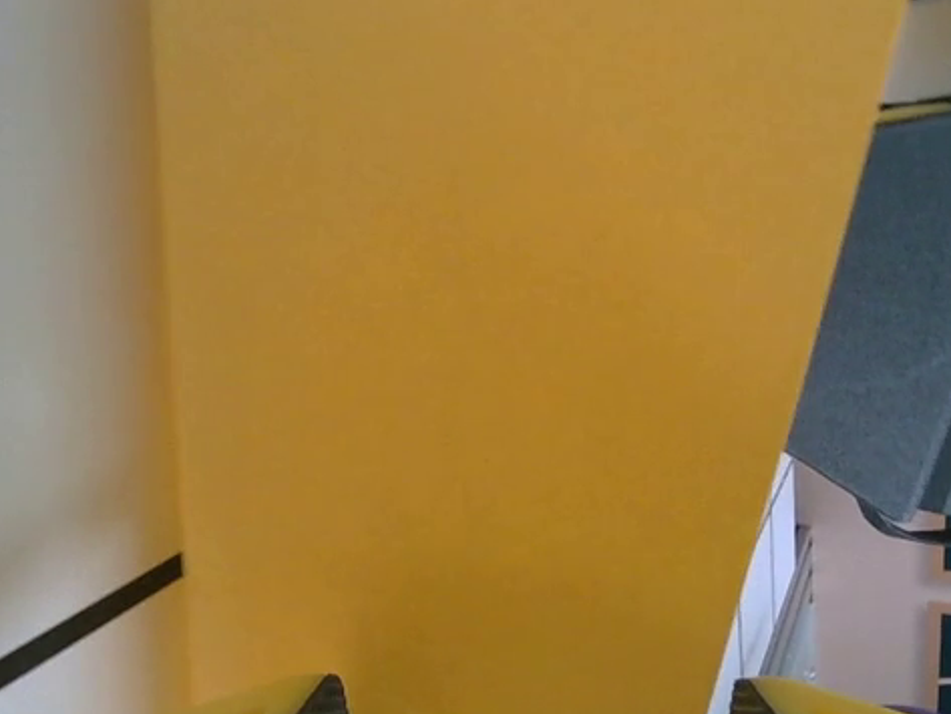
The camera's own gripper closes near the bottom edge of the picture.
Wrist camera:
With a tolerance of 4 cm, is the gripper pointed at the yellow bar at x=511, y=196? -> No
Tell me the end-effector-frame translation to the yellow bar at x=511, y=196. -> Left by 0.3 cm, up by 5.7 cm, forward by 1.2 cm
